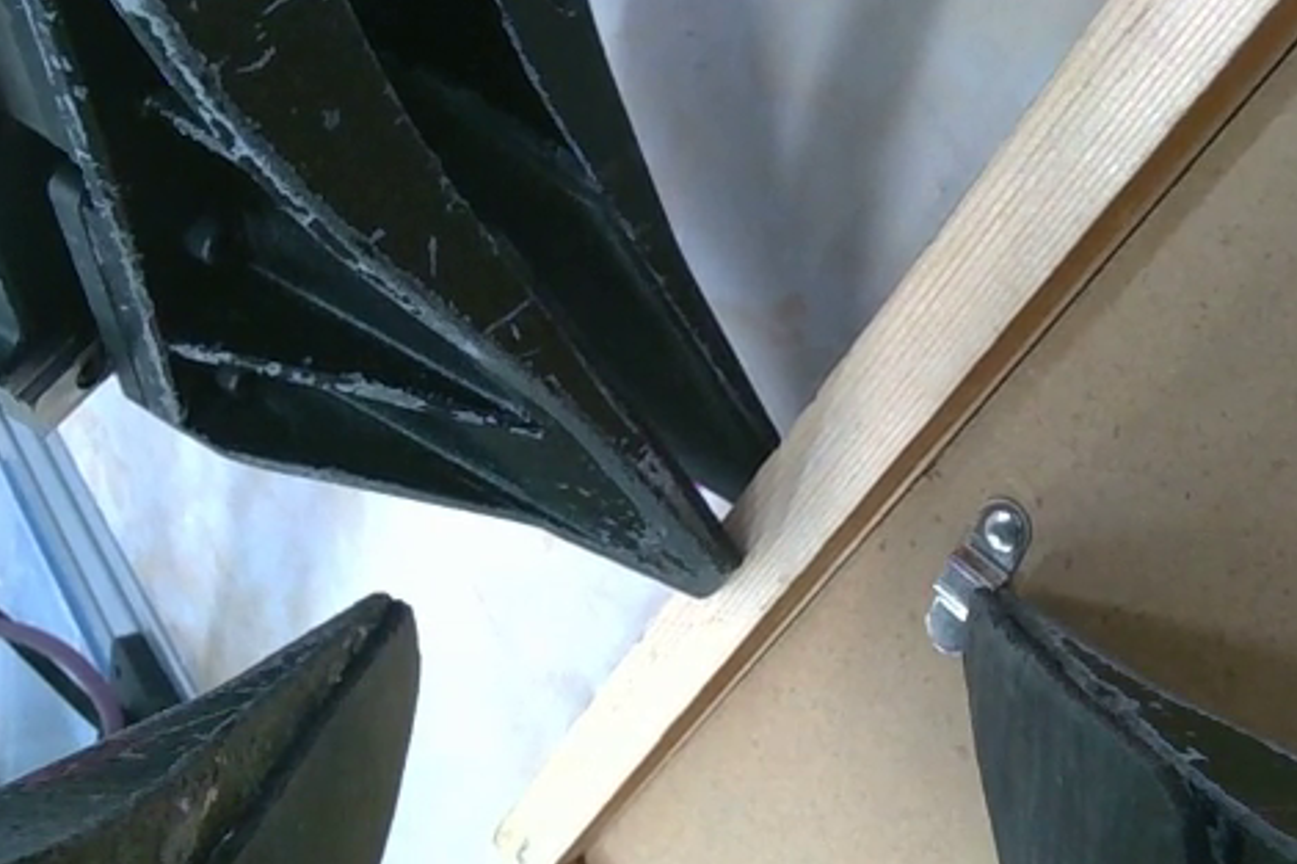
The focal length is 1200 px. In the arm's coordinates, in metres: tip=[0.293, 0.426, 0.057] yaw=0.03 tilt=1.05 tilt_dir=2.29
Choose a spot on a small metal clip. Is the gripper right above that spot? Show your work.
Small metal clip: pixel (986, 561)
Where the gripper would land: (845, 579)
Gap right in the picture ≈ 0.023 m
Gap up in the picture ≈ 0.006 m
Picture right, in the arm's axes = (cos(yaw), sin(yaw)) = (cos(0.03), sin(0.03)) = (1.000, 0.030)
Picture up, in the arm's axes = (-sin(yaw), cos(yaw)) = (-0.030, 1.000)
Move = gap right * picture right + gap up * picture up = 0.023 * (1.000, 0.030) + 0.006 * (-0.030, 1.000) = (0.023, 0.007) m
New position = tip + move = (0.293, 0.426) + (0.023, 0.007) = (0.316, 0.433) m
Length of the move = sqrt(0.023^2 + 0.007^2) = 0.024 m
Lined up (within 0.02 m)? 0.024 >= 0.02, so no
